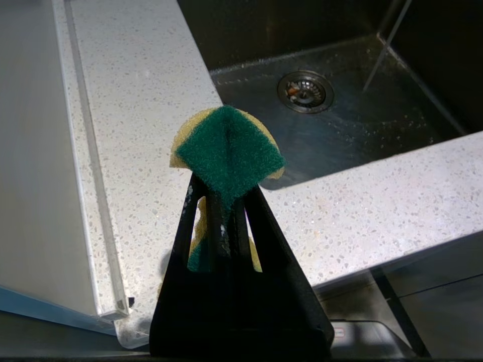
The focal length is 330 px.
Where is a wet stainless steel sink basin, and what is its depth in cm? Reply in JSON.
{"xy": [437, 97], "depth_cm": 67.8}
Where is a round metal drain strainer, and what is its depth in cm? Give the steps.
Position in the image: (305, 92)
Edges: (277, 92), (333, 92)
Span in the image = 333 - 277 = 56 px
True span ~ 12.0 cm
Depth = focal length * true span / span in the image = 330 * 12.0 / 56 = 70.7 cm
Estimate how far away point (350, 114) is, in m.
0.67
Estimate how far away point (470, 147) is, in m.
0.36
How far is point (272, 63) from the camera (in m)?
0.73
